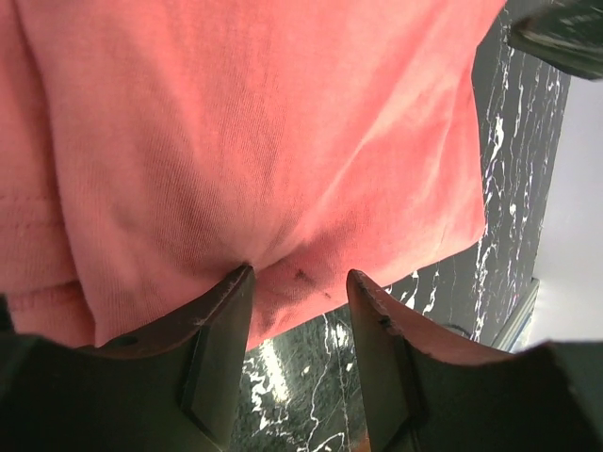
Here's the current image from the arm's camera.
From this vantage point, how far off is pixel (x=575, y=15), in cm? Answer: 21.1 cm.
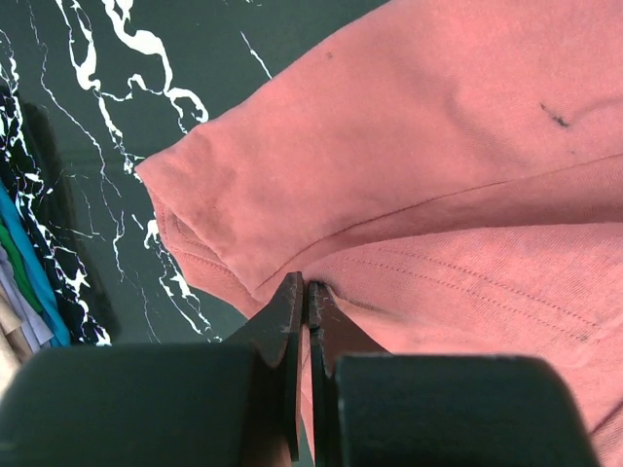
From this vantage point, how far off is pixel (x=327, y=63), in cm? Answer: 16.4 cm.
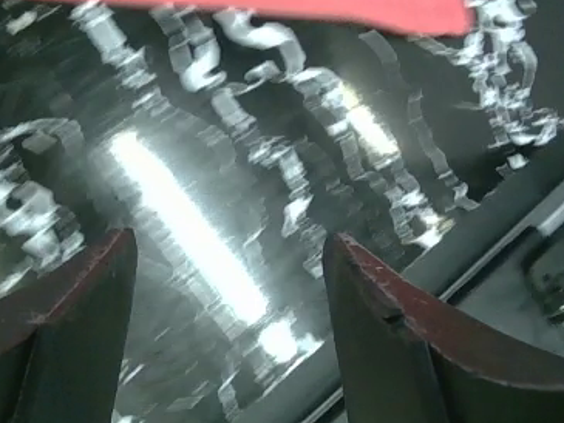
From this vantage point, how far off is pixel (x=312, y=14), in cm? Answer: 36.5 cm.
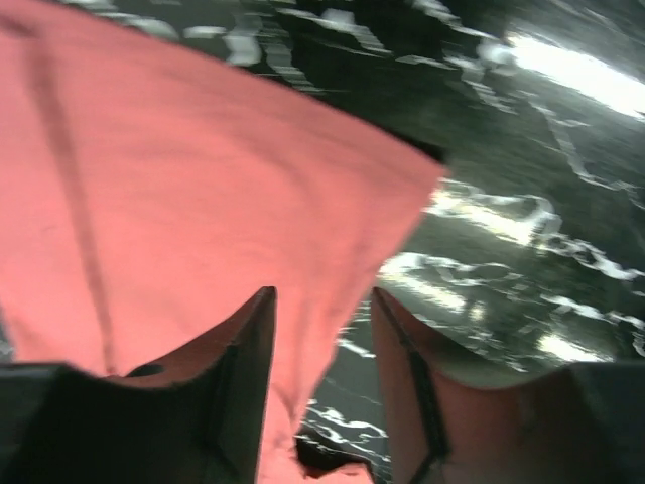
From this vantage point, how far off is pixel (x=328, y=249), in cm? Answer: 25.2 cm.
